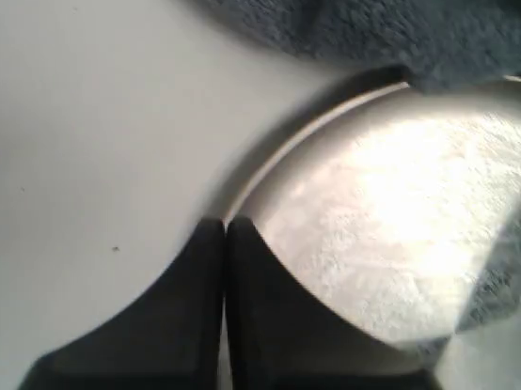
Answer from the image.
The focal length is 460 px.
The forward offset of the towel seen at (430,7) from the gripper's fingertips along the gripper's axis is 7 cm.
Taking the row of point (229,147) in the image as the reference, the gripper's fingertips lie below it.
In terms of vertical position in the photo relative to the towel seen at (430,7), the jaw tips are further down.
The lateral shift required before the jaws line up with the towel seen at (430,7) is 7 cm right.
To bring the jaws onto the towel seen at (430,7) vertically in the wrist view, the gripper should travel 6 cm up.
